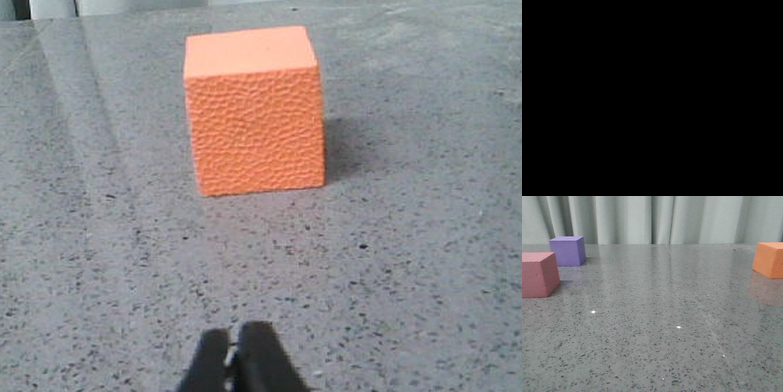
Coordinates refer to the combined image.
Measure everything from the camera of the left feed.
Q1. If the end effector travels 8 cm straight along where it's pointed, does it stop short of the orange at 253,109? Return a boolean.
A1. true

